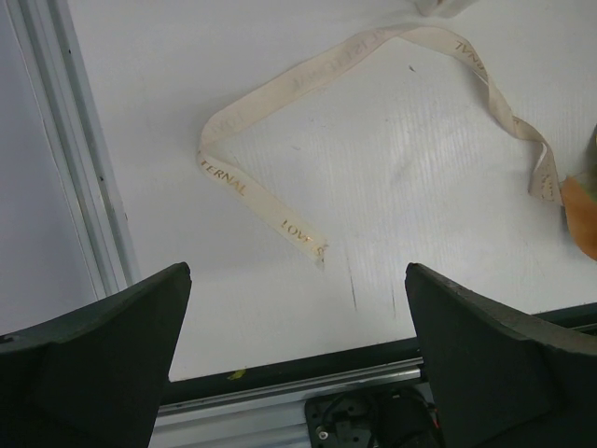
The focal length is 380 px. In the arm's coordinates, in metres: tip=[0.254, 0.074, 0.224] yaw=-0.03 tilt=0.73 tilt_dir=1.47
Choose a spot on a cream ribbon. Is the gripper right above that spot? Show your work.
Cream ribbon: pixel (320, 70)
Going straight down, the gripper lands at: (290, 211)
Gap right in the picture ~ 0.028 m
Gap up in the picture ~ 0.128 m
Picture right, in the arm's axes = (cos(yaw), sin(yaw)) = (cos(-0.03), sin(-0.03)) = (1.000, -0.030)
Picture up, in the arm's axes = (-sin(yaw), cos(yaw)) = (0.030, 1.000)
Move = gap right * picture right + gap up * picture up = 0.028 * (1.000, -0.030) + 0.128 * (0.030, 1.000) = (0.032, 0.127) m
Goal = tip + move = (0.254, 0.074) + (0.032, 0.127) = (0.286, 0.201) m
Length of the move = sqrt(0.032**2 + 0.127**2) = 0.131 m
Lined up (within 0.02 m)? 0.131 >= 0.02, so no
